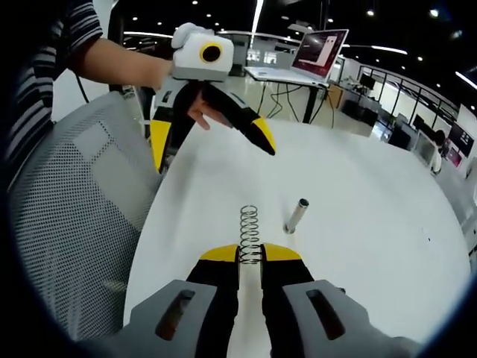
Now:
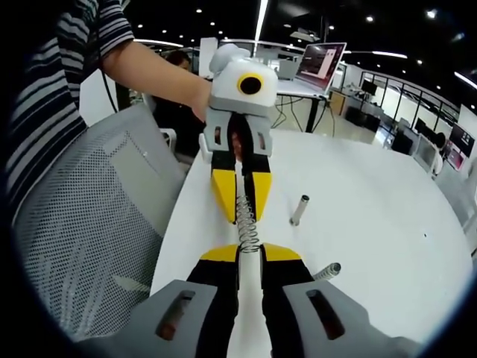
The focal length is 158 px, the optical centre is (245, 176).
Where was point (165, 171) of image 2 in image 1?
[146, 164]
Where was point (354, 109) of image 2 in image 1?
[351, 102]
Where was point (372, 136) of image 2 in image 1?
[369, 130]
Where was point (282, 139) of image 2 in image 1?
[277, 130]
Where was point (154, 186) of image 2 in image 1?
[132, 181]
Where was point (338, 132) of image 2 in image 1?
[336, 124]
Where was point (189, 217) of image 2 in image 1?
[170, 216]
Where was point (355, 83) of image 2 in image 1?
[353, 77]
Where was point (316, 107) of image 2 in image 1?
[314, 99]
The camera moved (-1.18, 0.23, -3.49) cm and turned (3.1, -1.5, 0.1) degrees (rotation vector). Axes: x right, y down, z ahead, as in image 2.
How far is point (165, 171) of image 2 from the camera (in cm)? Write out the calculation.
Same point in image 1: (146, 164)
Lens distortion: too large to triangulate
Estimated depth: about 26.1 cm
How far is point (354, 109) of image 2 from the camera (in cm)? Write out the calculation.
Same point in image 1: (351, 102)
Lens distortion: too large to triangulate
Estimated depth: about 366.6 cm
